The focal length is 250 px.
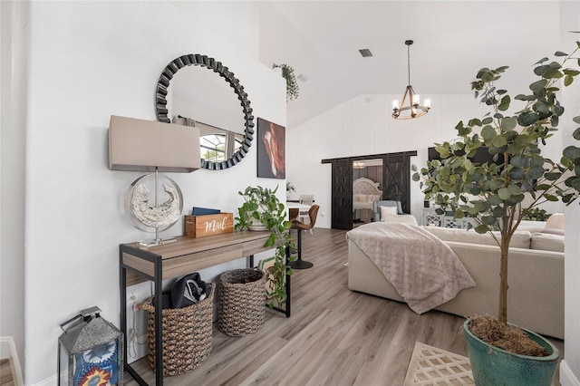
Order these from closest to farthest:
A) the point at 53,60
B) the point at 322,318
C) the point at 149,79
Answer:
the point at 53,60
the point at 149,79
the point at 322,318

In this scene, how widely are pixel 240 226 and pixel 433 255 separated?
1.80m

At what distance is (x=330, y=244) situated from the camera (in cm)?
551

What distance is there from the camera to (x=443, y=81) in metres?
5.41

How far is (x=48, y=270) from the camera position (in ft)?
4.43

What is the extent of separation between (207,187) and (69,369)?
1.39m

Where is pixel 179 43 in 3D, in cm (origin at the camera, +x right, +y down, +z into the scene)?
(-88, -119, 198)

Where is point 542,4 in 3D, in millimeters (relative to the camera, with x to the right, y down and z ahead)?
(2794, -2092, 2760)

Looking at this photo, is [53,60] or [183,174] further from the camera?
[183,174]

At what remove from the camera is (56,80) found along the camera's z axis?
1383mm

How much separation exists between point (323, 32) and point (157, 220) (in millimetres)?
3921

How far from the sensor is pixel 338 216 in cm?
770

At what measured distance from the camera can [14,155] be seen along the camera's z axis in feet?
4.97

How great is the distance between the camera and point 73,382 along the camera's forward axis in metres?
1.19

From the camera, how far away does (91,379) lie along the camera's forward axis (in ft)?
4.10

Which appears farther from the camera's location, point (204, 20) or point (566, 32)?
point (204, 20)

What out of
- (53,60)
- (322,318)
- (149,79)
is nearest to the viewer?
(53,60)

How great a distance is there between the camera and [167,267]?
1.34 metres

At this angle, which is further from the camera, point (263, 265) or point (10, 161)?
point (263, 265)

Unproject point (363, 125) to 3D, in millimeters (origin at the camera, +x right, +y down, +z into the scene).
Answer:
(2170, -1983, 7324)

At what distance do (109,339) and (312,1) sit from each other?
4.04 metres

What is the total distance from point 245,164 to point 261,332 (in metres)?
1.55

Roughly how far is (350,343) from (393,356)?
1.00 feet
